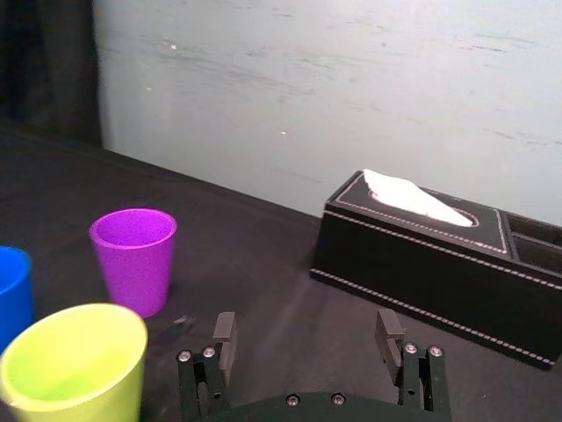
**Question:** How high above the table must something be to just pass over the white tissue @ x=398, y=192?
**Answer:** ~4.4 inches

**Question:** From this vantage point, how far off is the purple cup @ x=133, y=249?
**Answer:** ~10.1 inches

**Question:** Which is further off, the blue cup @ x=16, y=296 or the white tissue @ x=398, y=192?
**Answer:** The white tissue

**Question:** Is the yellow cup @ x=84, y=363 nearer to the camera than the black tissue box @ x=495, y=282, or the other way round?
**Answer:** The yellow cup

